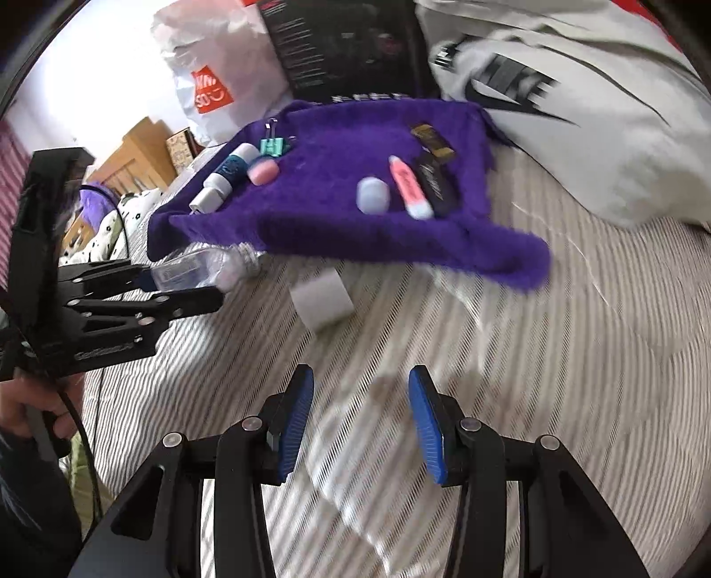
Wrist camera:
1. Tell me the width of the white bottle cap near (322, 302) in the real world. Answer in inches. Leave out the unit.
1.2
2. Of the two, the pink highlighter near (418, 207) and the small white cap near (208, 199), which one is farther back?
small white cap
